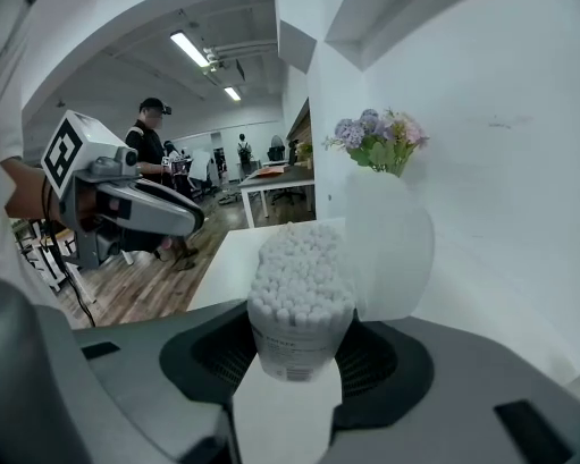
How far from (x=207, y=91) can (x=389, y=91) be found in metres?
5.399

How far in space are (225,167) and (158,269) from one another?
3.900 m

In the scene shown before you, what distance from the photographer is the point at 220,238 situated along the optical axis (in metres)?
2.334

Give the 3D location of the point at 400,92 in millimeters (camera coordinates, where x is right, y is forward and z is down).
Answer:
(344, 382, -433)

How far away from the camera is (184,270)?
1745mm

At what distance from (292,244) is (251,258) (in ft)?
1.148

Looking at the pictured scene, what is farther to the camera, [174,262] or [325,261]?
[174,262]

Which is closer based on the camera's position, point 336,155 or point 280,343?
point 280,343

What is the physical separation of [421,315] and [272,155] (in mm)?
4832

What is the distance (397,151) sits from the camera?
0.296 meters

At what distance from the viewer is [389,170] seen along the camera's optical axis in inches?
13.63

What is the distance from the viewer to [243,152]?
14.500 feet

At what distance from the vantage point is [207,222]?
2921 millimetres

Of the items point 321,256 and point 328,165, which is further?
point 328,165

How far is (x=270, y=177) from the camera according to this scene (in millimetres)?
1586

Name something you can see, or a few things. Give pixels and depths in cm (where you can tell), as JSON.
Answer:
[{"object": "lid", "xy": [398, 245]}, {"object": "box", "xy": [293, 323], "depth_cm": 6.2}]

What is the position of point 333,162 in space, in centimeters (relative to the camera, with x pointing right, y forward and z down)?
(19.3, 72.0, -30.9)

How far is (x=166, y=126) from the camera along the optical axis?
386.1 centimetres
